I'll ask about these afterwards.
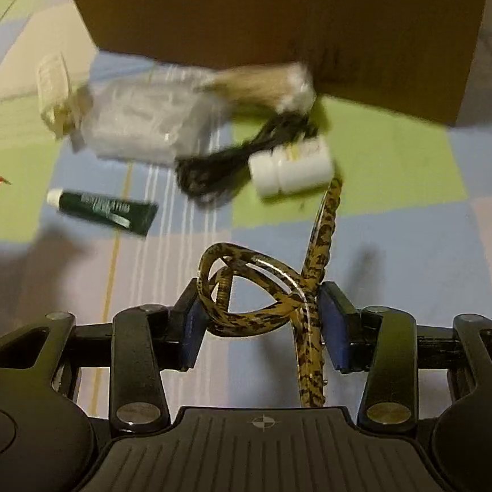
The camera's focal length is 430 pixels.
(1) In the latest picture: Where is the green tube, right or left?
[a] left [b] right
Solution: a
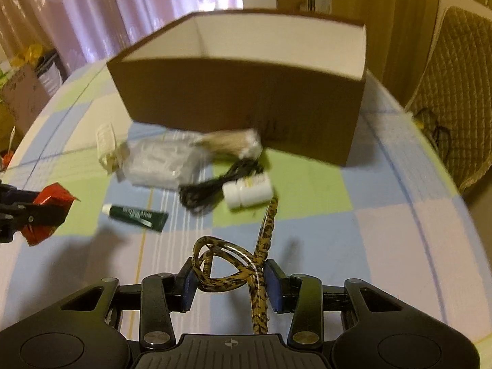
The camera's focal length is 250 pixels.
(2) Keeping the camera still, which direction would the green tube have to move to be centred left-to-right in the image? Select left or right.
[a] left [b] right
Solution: b
